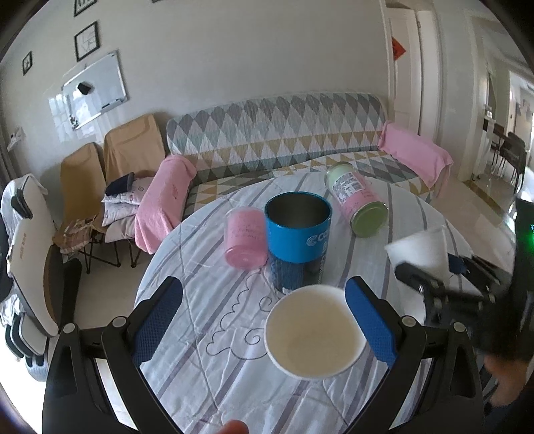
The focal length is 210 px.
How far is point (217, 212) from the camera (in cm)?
37.5
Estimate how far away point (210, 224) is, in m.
0.35
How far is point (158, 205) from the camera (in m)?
0.73
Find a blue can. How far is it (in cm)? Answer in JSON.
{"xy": [299, 217], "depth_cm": 19.8}
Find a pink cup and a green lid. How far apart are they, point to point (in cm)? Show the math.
Pink cup: at (245, 237), depth ≈ 24.9 cm
Green lid: at (367, 220), depth ≈ 26.1 cm
Gap across the image ≈ 16.9 cm
Depth gap = 26.1 - 24.9 = 1.2 cm
Total distance = √(gap across the image² + depth gap²) = √(16.9² + 1.2²) = 16.9 cm
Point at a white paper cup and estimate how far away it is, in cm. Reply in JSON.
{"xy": [306, 324], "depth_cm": 13.3}
